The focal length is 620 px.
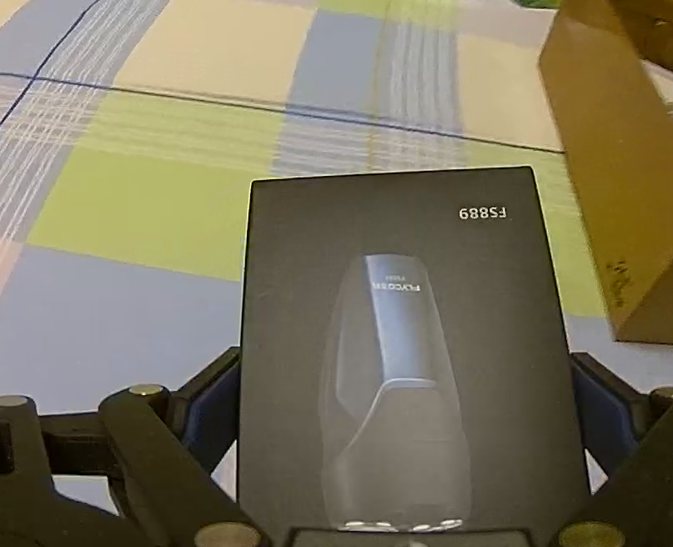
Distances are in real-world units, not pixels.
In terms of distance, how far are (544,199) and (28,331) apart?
0.37 metres

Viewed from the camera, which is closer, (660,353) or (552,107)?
(660,353)

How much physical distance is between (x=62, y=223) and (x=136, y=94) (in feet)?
0.47

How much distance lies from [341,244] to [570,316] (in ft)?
0.91

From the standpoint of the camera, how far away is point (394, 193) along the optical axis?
0.16m

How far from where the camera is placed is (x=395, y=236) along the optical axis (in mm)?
153

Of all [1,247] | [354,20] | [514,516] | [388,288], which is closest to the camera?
[514,516]

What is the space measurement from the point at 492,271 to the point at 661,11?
1.713 feet

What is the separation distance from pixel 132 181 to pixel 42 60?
18.1cm

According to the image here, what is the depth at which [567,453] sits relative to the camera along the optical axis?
12.3cm

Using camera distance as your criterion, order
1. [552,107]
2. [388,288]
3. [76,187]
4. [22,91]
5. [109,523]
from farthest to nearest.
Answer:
[552,107] > [22,91] > [76,187] > [388,288] > [109,523]

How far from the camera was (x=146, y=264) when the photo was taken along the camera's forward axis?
364mm

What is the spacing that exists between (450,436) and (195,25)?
51.2 cm

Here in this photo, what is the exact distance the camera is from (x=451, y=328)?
140 mm

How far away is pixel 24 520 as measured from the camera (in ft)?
0.21

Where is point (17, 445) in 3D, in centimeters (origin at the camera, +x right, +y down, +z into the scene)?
(-4.7, 2.6, 8.0)

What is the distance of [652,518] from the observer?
0.206 feet

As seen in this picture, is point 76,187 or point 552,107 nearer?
point 76,187

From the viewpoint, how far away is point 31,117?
0.43m

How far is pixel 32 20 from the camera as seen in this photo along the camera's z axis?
50.9 centimetres

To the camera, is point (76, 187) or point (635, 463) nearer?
point (635, 463)

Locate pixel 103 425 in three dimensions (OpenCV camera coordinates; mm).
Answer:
(-38, 25, 93)

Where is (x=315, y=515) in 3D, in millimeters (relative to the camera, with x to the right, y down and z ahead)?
(-5, 51, 123)
